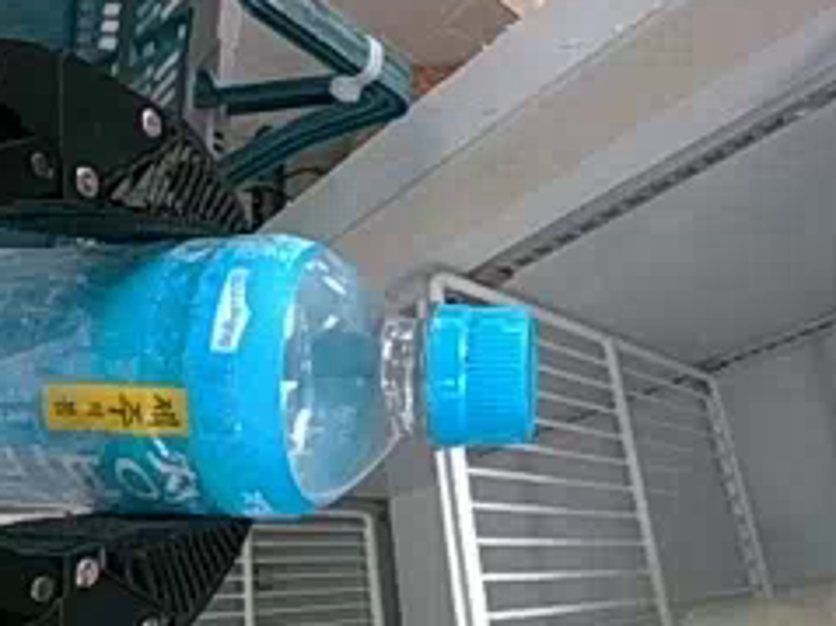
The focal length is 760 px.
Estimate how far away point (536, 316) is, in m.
0.46
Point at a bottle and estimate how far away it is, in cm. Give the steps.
Pixel: (190, 379)
Edges: (197, 243), (197, 512)
Apparent span = 512 - 243 = 269 px
True span ≈ 5.6 cm
Depth = focal length · true span / apparent span = 760 · 5.6 / 269 = 15.8 cm
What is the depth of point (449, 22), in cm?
117.3
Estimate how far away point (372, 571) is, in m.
0.91
